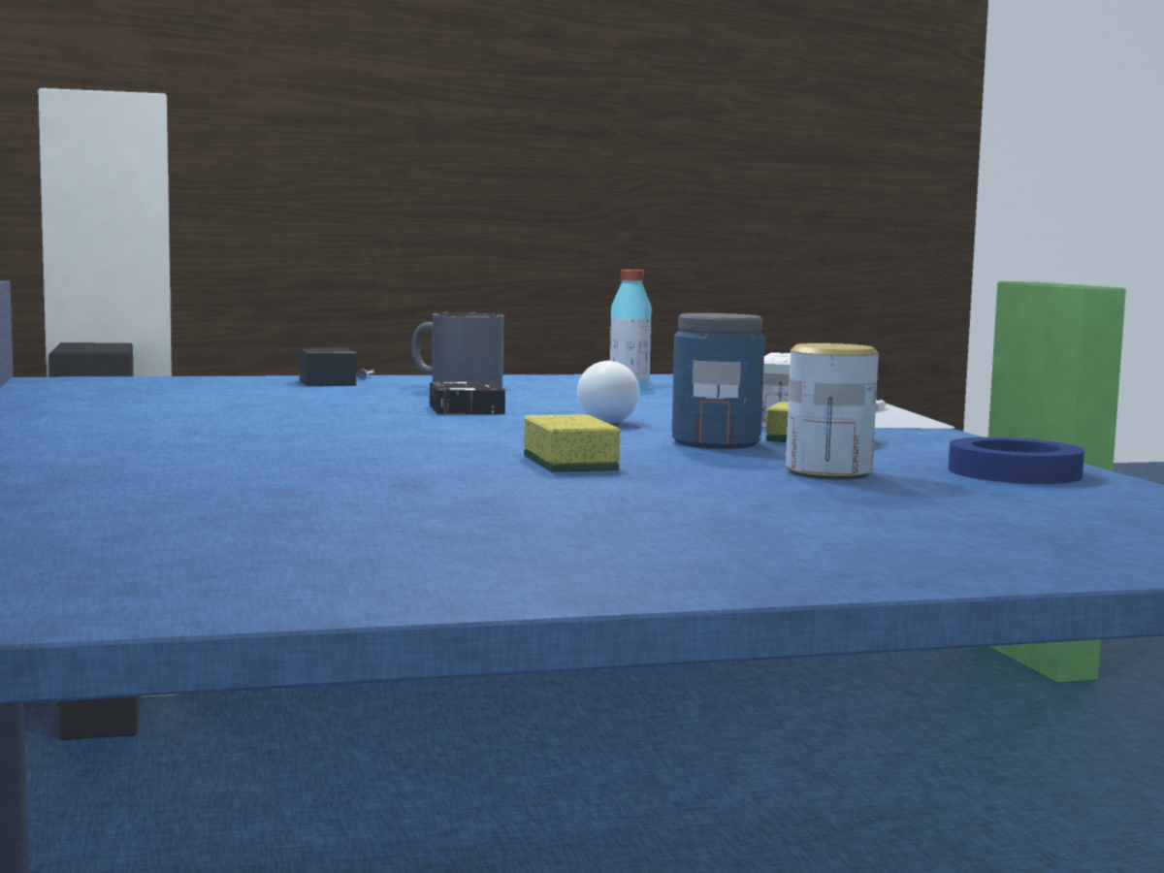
(1) The box at pixel (467,398) and the jar at pixel (718,380): which is further from the camera?
1. the box
2. the jar
Solution: 1
(2) Which is further into the scene, the sponge at pixel (571,442) or point (301,365)?
1. point (301,365)
2. the sponge at pixel (571,442)
Solution: 1
(3) What distance is there between the box at pixel (467,398) and point (301,365)?
1. 0.07 m
2. 0.21 m
3. 0.38 m
4. 0.12 m
Solution: 3
(4) Which of these two is further from the camera: point (28,237), point (487,264)?
1. point (487,264)
2. point (28,237)
Solution: 1
